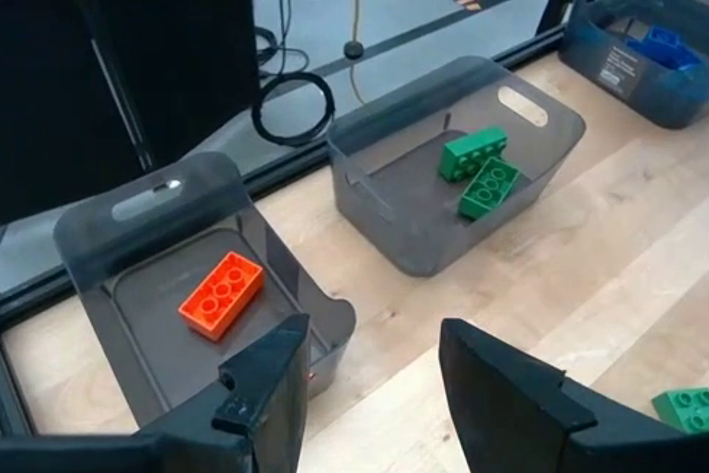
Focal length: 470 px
offset fingertips→the lone green block, gripper frame, all three axes
Answer: 23.9 centimeters right, then 15.0 centimeters down, then 17.5 centimeters forward
